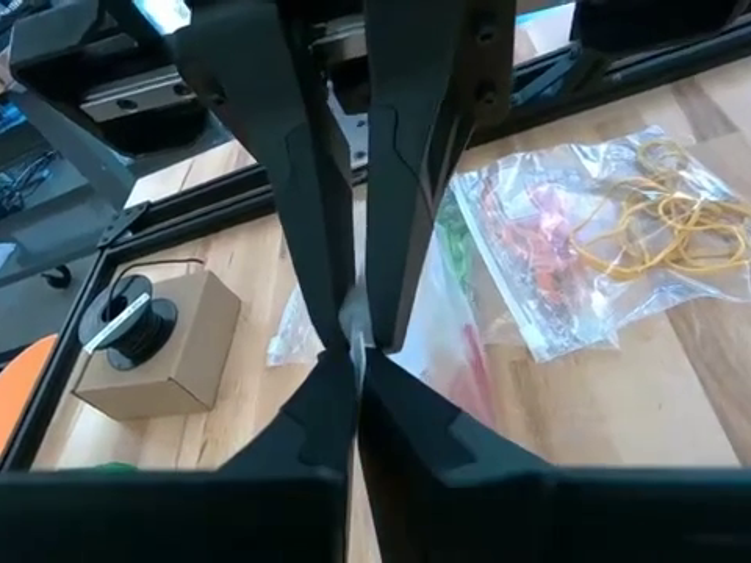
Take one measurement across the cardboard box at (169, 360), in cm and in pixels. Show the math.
True size ≈ 14.0 cm
Endpoints: (117, 419), (231, 292)
Size in the image = sqrt((231 - 117)^2 + (419 - 292)^2) = 171 px
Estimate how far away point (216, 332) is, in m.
0.412
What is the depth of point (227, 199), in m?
0.576
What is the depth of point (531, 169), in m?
0.369
